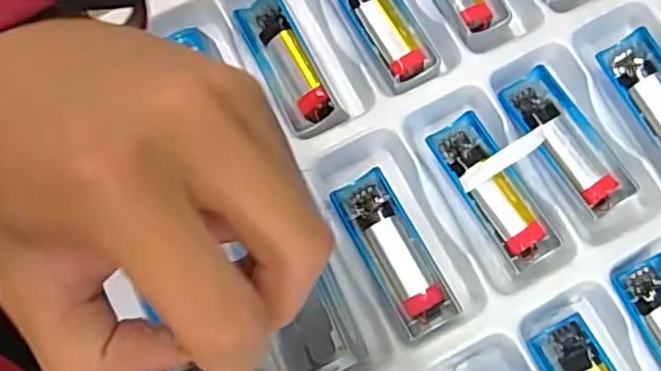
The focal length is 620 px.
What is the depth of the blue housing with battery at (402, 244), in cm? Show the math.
Edge pixels: (354, 180), (438, 329)
Actual span ≈ 8.2 cm
Span in pixels = √((438 − 354)² + (329 − 180)²) = 171 px
Depth = focal length × actual span / span in pixels = 620 × 8.2 / 171 = 29.7 cm
